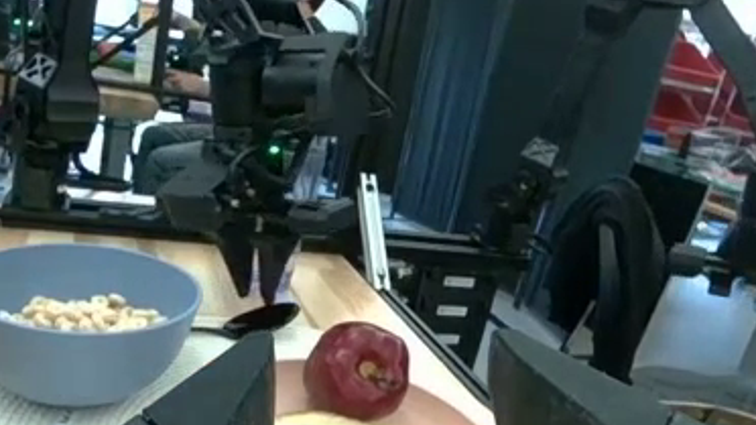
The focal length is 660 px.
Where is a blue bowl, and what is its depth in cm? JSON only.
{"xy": [66, 369], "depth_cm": 37.6}
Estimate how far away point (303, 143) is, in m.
0.52
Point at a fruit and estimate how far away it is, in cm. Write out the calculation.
Position in the image: (354, 369)
Endpoints: (309, 357), (407, 382)
Span in pixels = sqrt((407 - 309)**2 + (382 - 357)**2) = 101 px
Physical span ~ 6.4 cm
Depth = focal length * physical span / span in pixels = 660 * 6.4 / 101 = 41.8 cm
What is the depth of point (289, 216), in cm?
52.8
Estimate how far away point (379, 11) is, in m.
0.78
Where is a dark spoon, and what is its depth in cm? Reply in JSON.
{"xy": [269, 318], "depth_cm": 59.4}
